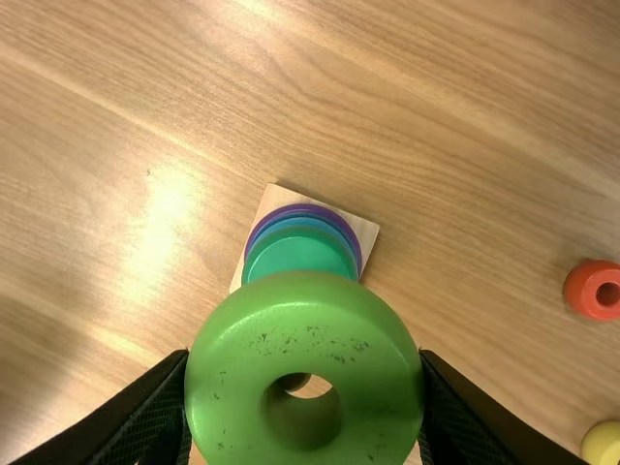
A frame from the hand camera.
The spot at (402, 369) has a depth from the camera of 3.2 inches.
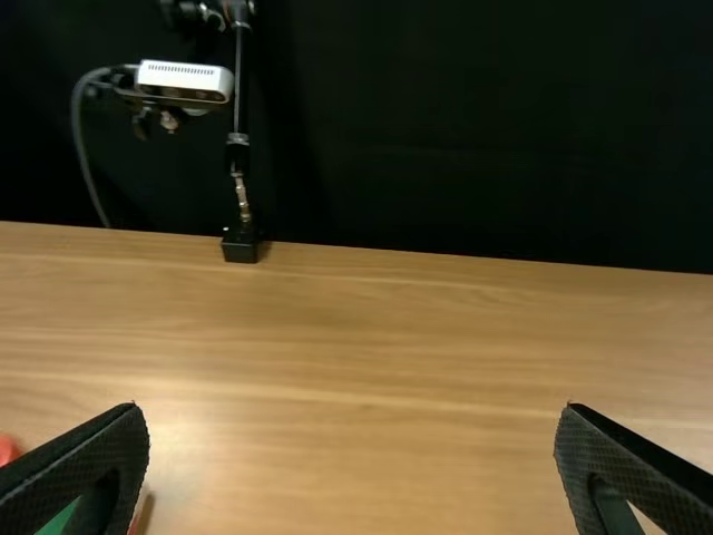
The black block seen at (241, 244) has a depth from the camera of 22.7 inches.
